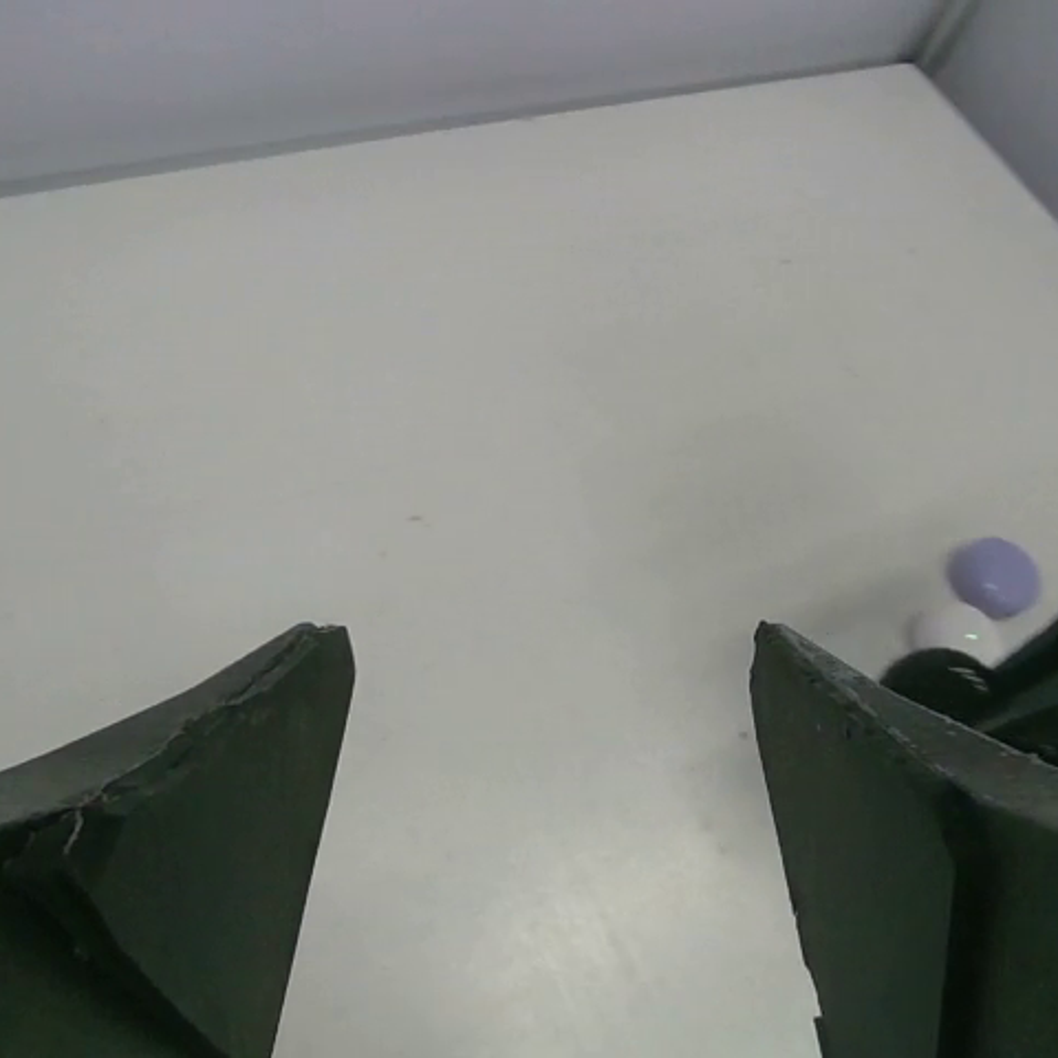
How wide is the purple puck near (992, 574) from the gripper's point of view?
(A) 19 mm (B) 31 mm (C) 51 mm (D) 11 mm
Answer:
C
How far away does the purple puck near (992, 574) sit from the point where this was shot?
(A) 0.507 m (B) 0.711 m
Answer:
A
